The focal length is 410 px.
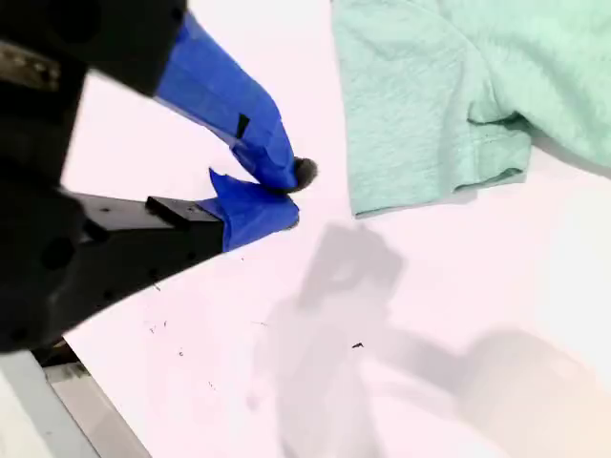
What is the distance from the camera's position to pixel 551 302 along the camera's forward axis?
133 millimetres

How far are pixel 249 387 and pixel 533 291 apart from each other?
0.138 meters

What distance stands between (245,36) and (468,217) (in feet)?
0.562

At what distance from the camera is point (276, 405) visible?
18.9 cm

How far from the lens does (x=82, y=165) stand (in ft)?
1.040

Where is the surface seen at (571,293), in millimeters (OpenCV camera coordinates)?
(76, 25, 130)

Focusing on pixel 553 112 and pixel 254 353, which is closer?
pixel 553 112

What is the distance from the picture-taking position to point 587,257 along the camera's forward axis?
0.129 metres

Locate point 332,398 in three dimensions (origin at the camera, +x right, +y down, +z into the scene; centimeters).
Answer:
(0.2, 8.2, 17.3)

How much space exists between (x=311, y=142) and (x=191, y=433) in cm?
17.7

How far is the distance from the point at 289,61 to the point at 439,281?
14.5 centimetres

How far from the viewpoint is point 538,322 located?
0.134 meters

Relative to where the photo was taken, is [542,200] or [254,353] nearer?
[542,200]

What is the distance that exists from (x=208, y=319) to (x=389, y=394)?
4.36 inches

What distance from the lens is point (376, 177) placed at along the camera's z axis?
168 millimetres

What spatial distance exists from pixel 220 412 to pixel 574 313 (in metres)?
0.169

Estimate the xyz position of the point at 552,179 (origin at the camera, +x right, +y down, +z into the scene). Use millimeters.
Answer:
(74, -15, 137)

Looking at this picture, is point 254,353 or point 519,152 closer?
point 519,152

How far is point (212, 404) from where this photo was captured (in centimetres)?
21.3

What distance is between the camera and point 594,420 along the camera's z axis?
0.123m

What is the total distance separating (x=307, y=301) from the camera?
0.617ft
